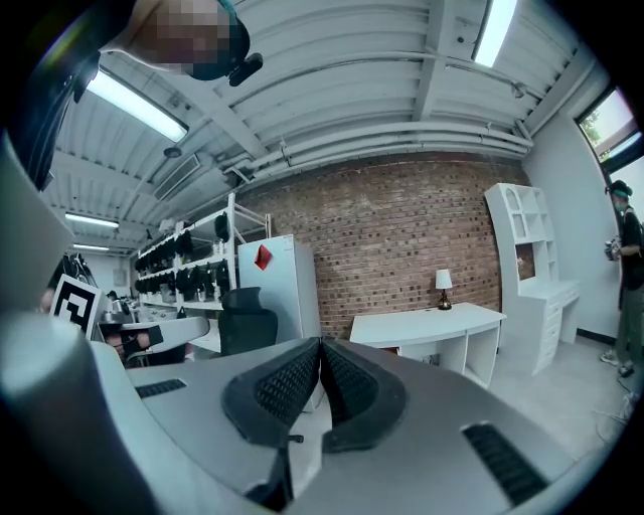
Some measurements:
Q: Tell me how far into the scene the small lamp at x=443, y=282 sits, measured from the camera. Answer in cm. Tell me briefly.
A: The small lamp at x=443, y=282 sits about 119 cm away.
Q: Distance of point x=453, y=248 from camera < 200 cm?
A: Yes
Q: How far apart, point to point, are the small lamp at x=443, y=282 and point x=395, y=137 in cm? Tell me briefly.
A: ~155 cm
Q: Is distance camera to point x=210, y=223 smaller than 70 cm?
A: No
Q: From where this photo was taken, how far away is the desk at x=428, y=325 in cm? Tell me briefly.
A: Approximately 98 cm.
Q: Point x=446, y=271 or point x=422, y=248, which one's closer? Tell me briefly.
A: That would be point x=446, y=271.
